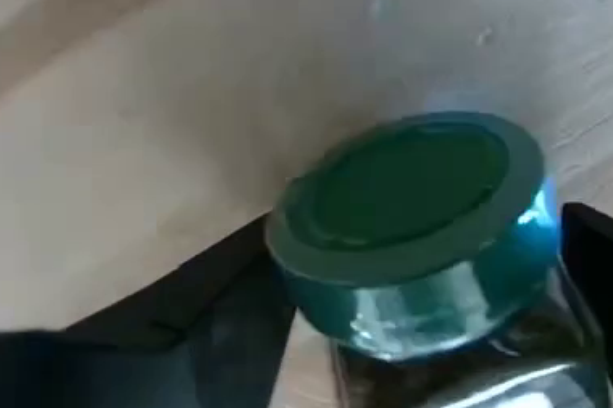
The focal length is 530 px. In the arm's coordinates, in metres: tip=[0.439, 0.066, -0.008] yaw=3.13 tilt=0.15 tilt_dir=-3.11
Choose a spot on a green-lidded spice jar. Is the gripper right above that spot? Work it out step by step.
Green-lidded spice jar: at (413, 228)
Where the gripper would land: (436, 224)
Offset right in the picture ≈ -0.010 m
Offset up in the picture ≈ 0.015 m
Picture right, in the arm's axes = (cos(yaw), sin(yaw)) = (cos(3.13), sin(3.13)) = (-1.000, 0.012)
Picture up, in the arm's axes = (-sin(yaw), cos(yaw)) = (-0.012, -1.000)
Move = offset right · picture right + offset up · picture up = -0.010 · (-1.000, 0.012) + 0.015 · (-0.012, -1.000) = (0.010, -0.015) m
New position = tip + move = (0.439, 0.066) + (0.010, -0.015) = (0.449, 0.051) m
Distance to move = √(0.010² + (-0.015)²) = 0.018 m
Lined up (within 0.02 m)? 0.018 < 0.02, so yes
